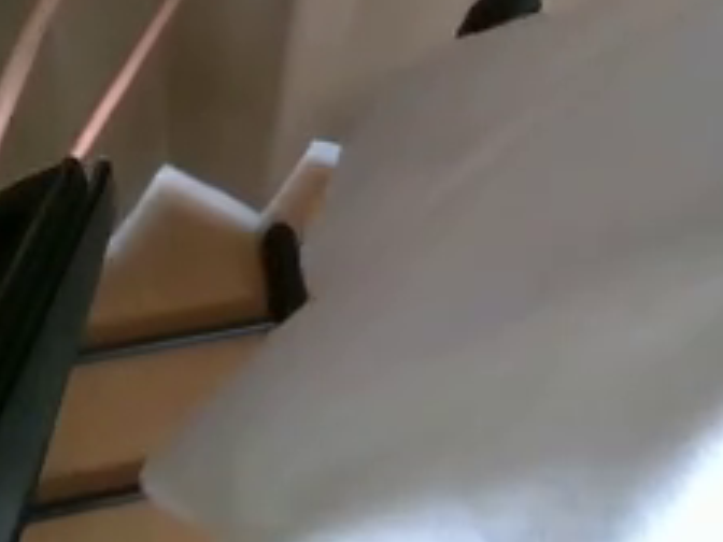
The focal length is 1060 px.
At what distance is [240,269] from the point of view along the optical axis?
4.334 feet

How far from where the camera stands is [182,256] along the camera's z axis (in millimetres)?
1313

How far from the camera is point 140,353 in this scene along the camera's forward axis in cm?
125.8

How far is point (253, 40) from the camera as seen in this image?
38.00 inches

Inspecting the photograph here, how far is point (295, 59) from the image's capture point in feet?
3.23

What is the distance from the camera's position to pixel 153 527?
119.0 cm

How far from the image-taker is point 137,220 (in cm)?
131.3

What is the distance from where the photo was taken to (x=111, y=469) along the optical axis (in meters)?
1.21

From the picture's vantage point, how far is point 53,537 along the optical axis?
1166mm
